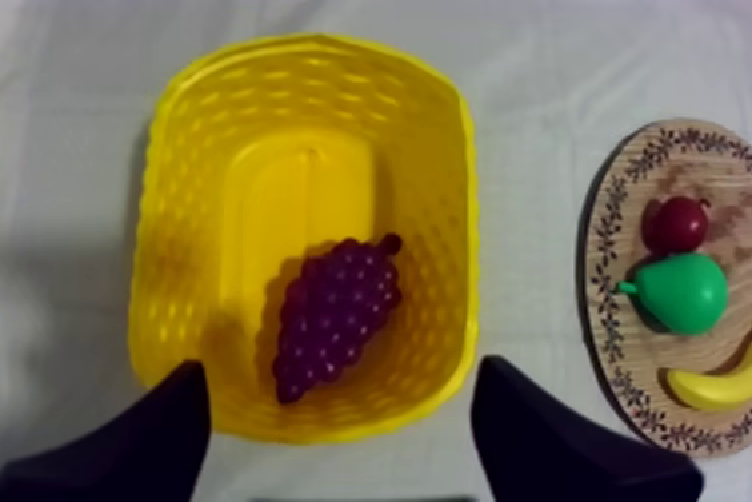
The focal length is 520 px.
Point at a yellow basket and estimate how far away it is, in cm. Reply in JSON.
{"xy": [310, 152], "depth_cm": 39.3}
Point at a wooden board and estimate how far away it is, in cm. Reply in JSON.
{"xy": [683, 158], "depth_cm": 39.8}
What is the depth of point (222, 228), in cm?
37.8
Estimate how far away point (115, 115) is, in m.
0.403
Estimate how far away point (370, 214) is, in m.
0.389
